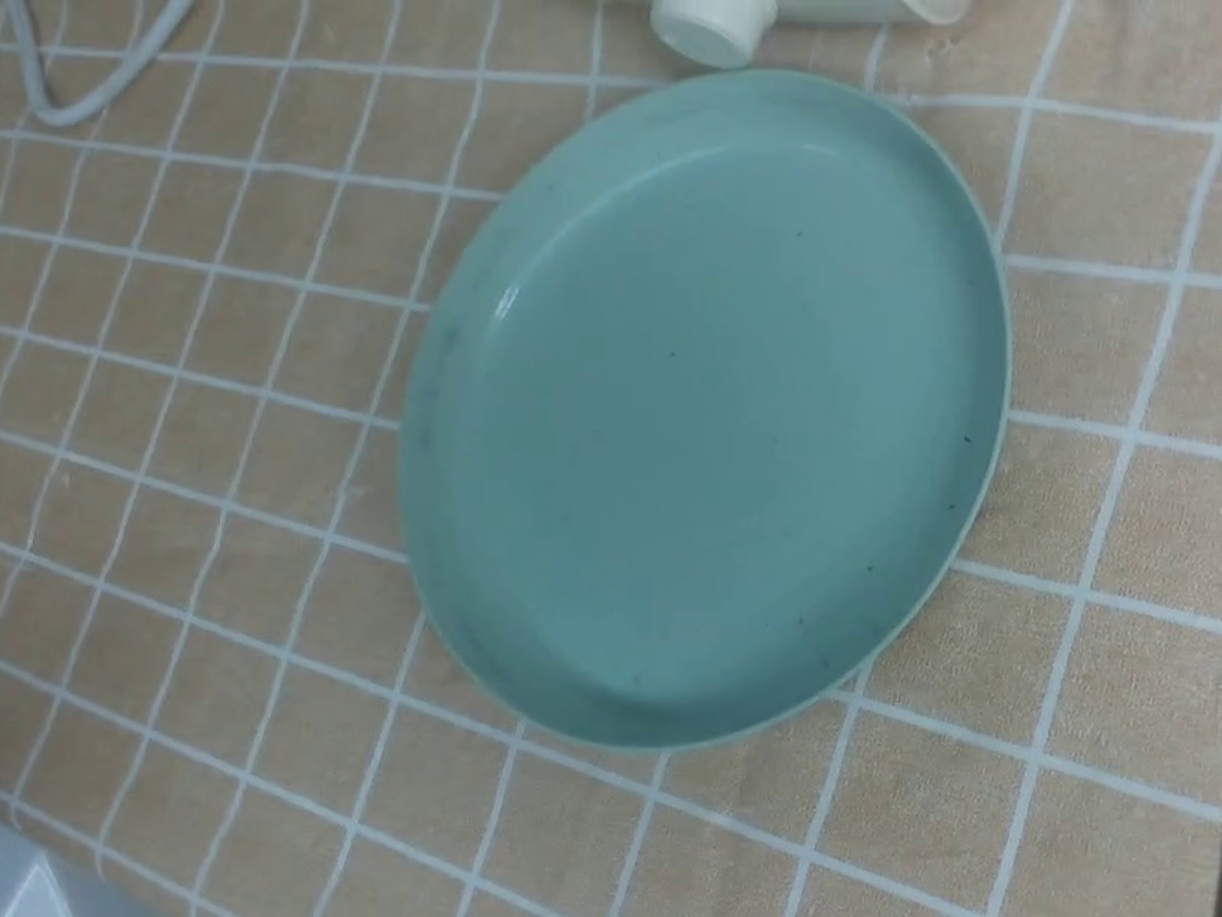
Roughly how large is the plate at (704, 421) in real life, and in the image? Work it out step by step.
Physical size ≈ 18.9 cm
Opposite edges: (545, 728), (862, 94)
Apparent size = √((862 - 545)² + (728 - 94)²) = 709 px
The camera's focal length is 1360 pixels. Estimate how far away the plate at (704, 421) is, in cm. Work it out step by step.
Depth = focal length · physical size / apparent size = 1360 · 18.9 / 709 = 36.3 cm
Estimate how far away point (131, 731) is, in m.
0.461
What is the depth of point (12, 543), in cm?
51.2
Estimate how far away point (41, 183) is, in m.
0.552
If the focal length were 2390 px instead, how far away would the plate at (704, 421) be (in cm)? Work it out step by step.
Depth = focal length · physical size / apparent size = 2390 · 18.9 / 709 = 63.7 cm
